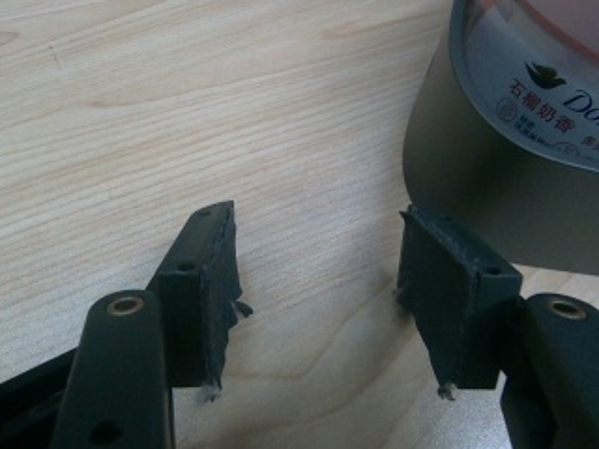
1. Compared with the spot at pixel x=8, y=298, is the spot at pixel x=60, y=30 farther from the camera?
yes
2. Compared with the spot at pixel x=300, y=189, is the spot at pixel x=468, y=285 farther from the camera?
no
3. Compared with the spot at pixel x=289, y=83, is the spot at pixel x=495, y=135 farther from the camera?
no
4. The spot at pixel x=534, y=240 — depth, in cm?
about 10.6 cm
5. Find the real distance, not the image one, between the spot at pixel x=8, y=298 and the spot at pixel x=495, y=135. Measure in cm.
about 12.4 cm
